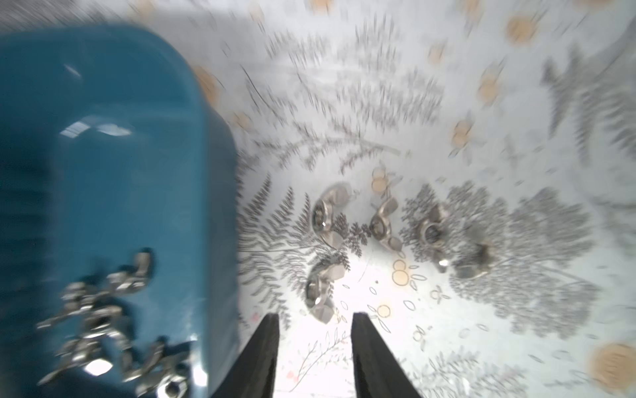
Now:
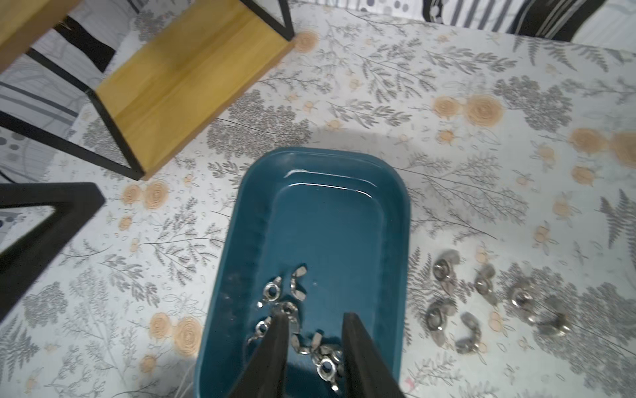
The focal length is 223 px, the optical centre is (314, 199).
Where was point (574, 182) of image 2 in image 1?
[508, 44]
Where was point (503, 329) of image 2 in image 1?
[410, 281]
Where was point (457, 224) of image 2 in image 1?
[344, 140]
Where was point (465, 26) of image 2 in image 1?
out of view
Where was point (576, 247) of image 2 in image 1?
[508, 145]
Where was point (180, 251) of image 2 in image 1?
out of view
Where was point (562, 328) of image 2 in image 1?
[485, 265]
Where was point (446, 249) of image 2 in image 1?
[331, 183]
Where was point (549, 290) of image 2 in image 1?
[471, 214]
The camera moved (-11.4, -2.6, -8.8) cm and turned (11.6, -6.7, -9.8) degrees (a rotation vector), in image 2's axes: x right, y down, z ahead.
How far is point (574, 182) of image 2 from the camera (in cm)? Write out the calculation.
Match in image 1: (508, 44)
Lens distortion: small, but non-square pixels can throw off triangulation
Estimated depth ≈ 23.7 cm
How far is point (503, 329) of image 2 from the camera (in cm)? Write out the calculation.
Match in image 1: (410, 281)
Lens distortion: small, but non-square pixels can throw off triangulation
Estimated depth ≈ 21.6 cm
